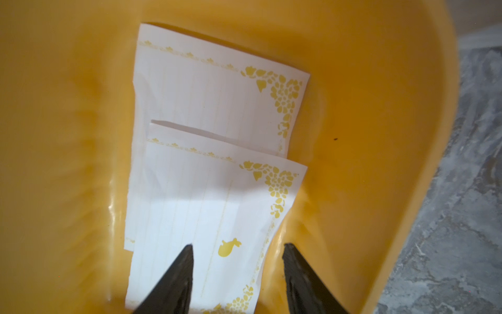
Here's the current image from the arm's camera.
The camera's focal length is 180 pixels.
The distance separating the stationery paper at pixel [220, 191] from the fingertips is 1.5 inches.
To line up with the shallow mustard-yellow plastic storage box at pixel [49, 276], the gripper must shift left.
Seen from the hand camera, aiming at the shallow mustard-yellow plastic storage box at pixel [49, 276] calls for a shift down.
